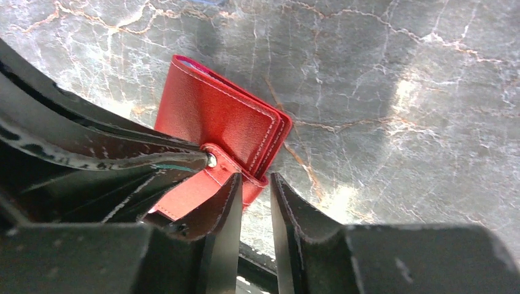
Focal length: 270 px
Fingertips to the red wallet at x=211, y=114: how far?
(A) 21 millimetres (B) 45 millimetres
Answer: (B)
